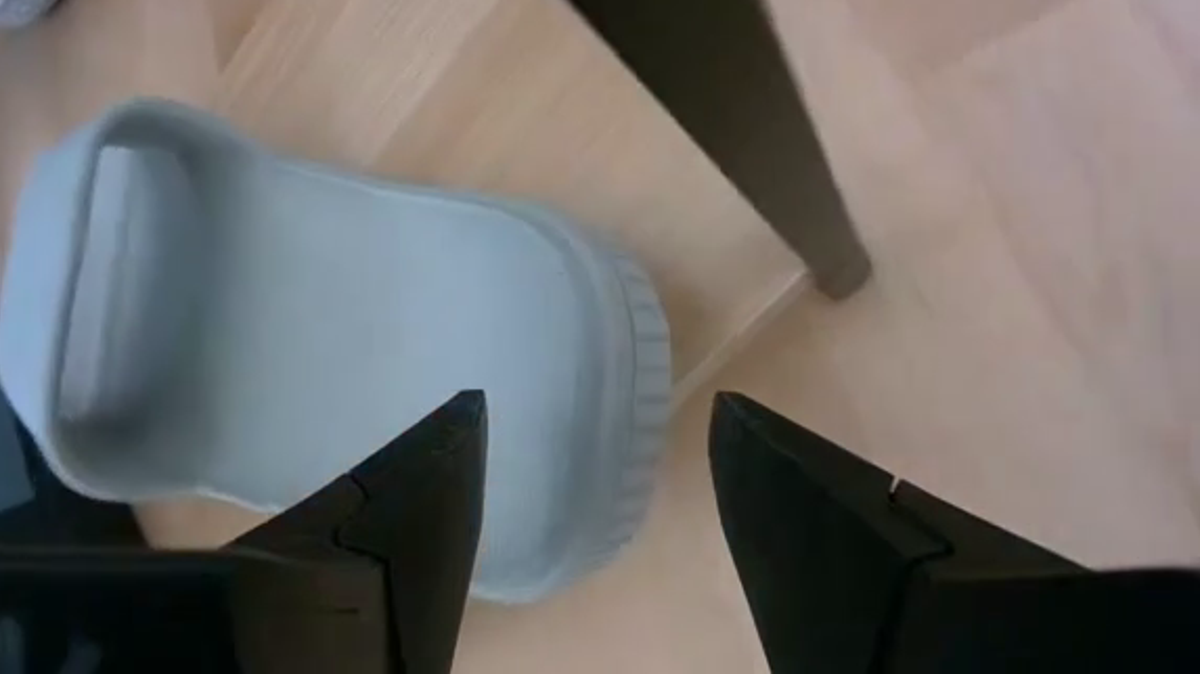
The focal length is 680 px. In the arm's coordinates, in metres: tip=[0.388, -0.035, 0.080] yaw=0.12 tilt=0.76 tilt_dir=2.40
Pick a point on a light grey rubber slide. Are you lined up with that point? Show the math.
Light grey rubber slide: pixel (258, 298)
Spot straight below the gripper: (753, 428)
Gap right in the picture ~ -0.117 m
Gap up in the picture ~ 0.036 m
Picture right, in the arm's axes = (cos(yaw), sin(yaw)) = (cos(0.12), sin(0.12)) = (0.993, 0.120)
Picture up, in the arm's axes = (-sin(yaw), cos(yaw)) = (-0.120, 0.993)
Move = gap right * picture right + gap up * picture up = -0.117 * (0.993, 0.120) + 0.036 * (-0.120, 0.993) = (-0.121, 0.022) m
New position = tip + move = (0.388, -0.035) + (-0.121, 0.022) = (0.267, -0.013) m
Distance to move = sqrt((-0.121)**2 + 0.022**2) = 0.123 m
Lined up (within 0.02 m)? 0.123 >= 0.02, so no
